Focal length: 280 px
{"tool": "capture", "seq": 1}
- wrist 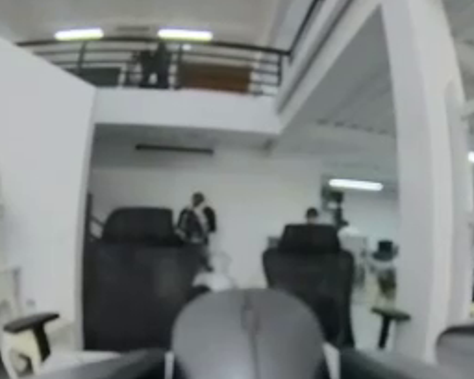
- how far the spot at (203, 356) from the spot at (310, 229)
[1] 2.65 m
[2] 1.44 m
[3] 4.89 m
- [2]
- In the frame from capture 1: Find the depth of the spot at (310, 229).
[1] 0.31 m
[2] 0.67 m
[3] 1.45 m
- [3]
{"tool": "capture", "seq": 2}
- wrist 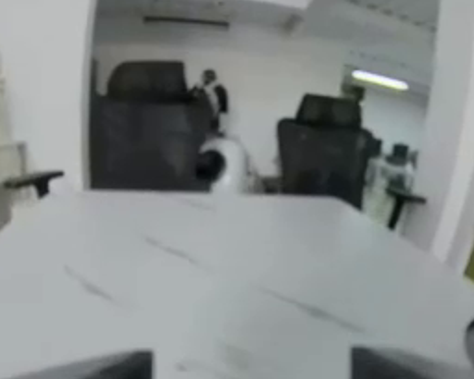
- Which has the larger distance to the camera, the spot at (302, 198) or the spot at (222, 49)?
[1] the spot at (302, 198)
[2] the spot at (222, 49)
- [2]
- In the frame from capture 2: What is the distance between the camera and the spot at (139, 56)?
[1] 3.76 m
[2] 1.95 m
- [1]
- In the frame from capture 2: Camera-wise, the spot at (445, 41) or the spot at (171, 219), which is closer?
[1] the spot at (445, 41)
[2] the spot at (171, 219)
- [2]
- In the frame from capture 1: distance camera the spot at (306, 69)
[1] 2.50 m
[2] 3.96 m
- [1]
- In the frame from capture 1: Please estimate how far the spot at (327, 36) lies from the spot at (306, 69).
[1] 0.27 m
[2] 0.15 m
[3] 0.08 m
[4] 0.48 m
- [4]
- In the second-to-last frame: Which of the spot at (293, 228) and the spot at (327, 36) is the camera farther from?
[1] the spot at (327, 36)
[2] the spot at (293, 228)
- [1]
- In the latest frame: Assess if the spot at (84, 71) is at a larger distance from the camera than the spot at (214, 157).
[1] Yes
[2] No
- [1]
